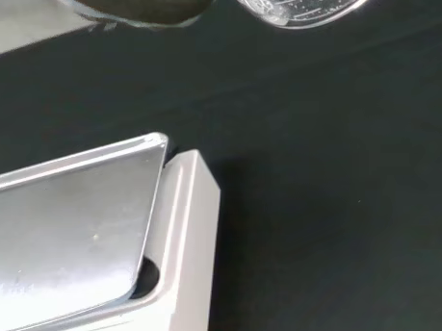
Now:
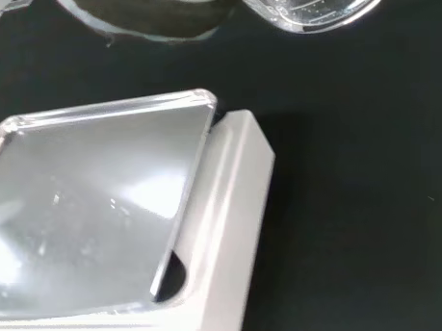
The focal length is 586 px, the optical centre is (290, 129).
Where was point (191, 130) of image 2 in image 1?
[147, 167]
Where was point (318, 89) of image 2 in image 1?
[252, 137]
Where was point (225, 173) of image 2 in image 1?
[182, 198]
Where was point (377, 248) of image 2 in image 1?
[319, 248]
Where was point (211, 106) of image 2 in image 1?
[163, 145]
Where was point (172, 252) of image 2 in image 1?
[146, 256]
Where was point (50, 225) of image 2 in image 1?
[24, 262]
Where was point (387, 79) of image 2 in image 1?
[310, 121]
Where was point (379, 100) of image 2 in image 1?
[306, 137]
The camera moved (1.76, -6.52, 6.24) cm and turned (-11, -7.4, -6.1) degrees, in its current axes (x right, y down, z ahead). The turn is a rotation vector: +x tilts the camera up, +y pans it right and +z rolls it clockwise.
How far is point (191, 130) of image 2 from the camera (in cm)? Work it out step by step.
In image 1: (147, 167)
Lens distortion: small
Without the rotation = (147, 167) rotated by (11, 7.4, 6.1) degrees = (227, 43)
Disparity in y = 43 - 130 = -87 px
Pixels from centre = 43 - 129 = -86 px
Depth = (focal length * move down - pixels from centre * move ahead) / disparity = (586 * (-6.52) - (-86) * 6.24) / (-87) = (-3820.72 - (-536.64)) / (-87) = -3284.08 / (-87) = 37.7 cm
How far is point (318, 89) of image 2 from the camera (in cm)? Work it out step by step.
In image 1: (252, 137)
Lens distortion: small
Without the rotation = (252, 137) rotated by (11, 7.4, 6.1) degrees = (333, 23)
Disparity in y = 23 - 89 = -66 px
Pixels from centre = 23 - 129 = -106 px
Depth = (focal length * move down - pixels from centre * move ahead) / disparity = (586 * (-6.52) - (-106) * 6.24) / (-66) = (-3820.72 - (-661.44)) / (-66) = -3159.28 / (-66) = 47.9 cm
